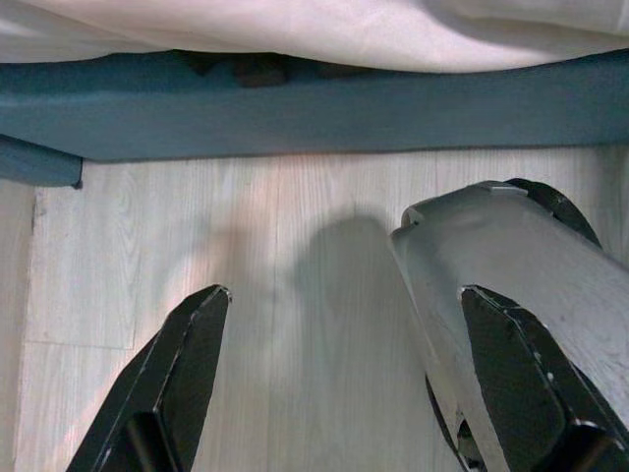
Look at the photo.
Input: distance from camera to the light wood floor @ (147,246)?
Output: about 53.2cm
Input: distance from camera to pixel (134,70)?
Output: about 31.6cm
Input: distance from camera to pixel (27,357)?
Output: about 53.6cm
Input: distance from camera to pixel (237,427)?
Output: about 47.7cm
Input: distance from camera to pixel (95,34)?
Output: about 24.9cm
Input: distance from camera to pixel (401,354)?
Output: about 45.6cm
